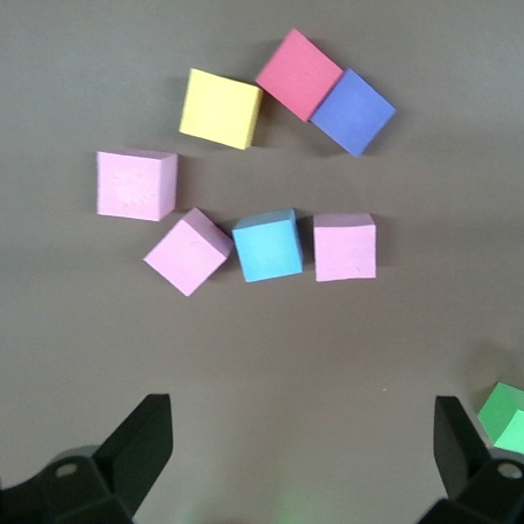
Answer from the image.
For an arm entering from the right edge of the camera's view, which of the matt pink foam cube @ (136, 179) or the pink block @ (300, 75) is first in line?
the pink block

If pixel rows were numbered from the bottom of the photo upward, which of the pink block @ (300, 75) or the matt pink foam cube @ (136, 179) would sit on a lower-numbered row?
the matt pink foam cube

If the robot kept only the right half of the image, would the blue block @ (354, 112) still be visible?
yes

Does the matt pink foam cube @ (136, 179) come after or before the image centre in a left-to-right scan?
before

